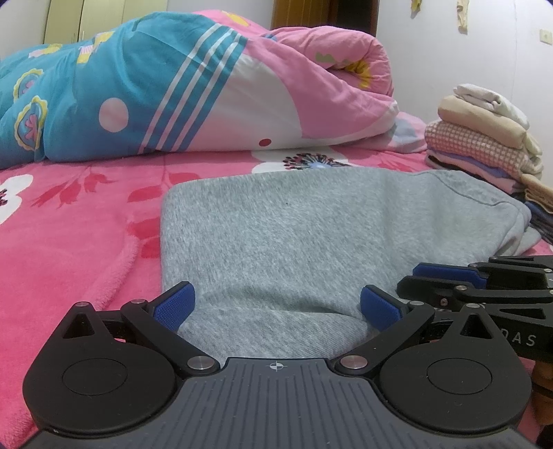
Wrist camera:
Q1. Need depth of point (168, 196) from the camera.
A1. Around 9.2 in.

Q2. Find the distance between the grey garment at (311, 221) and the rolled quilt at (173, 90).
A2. Around 11.5 in.

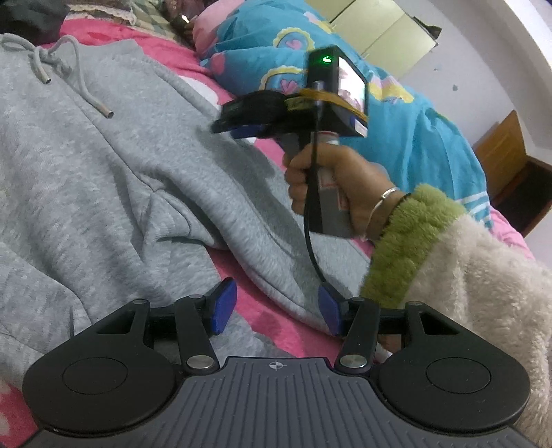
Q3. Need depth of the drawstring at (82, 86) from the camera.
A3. Around 5.9 in.

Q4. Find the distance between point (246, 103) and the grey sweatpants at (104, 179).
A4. Around 6.3 in.

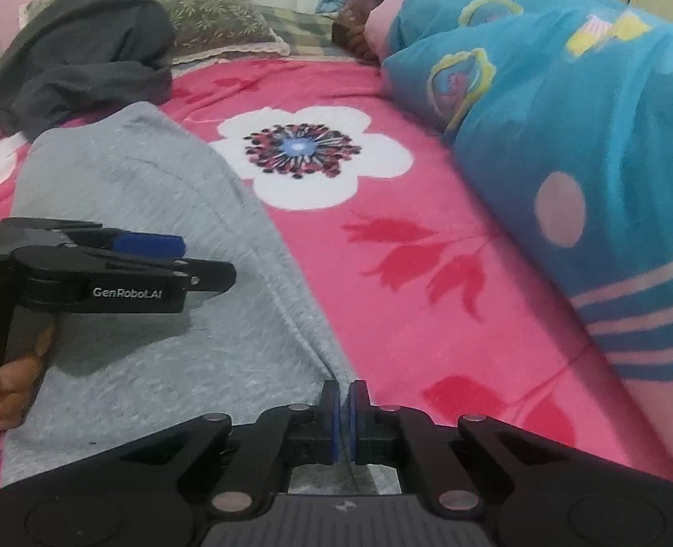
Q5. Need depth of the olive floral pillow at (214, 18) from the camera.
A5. Around 22.7 in.

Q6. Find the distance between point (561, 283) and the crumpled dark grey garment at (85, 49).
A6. Around 28.2 in.

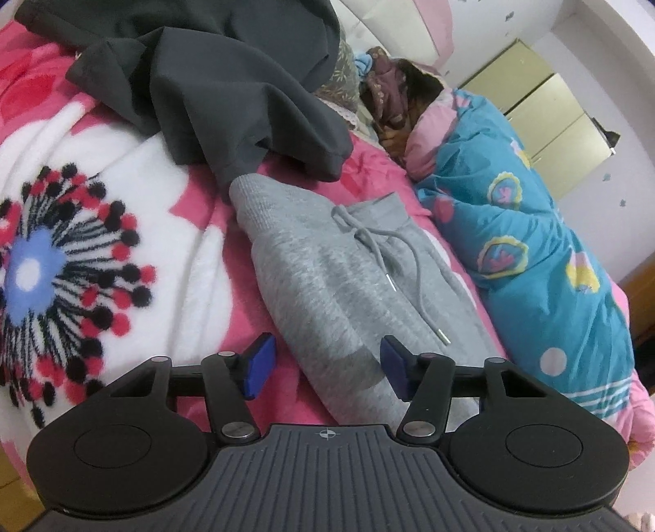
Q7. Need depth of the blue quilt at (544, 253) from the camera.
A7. Around 21.1 in.

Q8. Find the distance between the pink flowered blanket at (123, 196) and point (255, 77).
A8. Around 5.0 in.

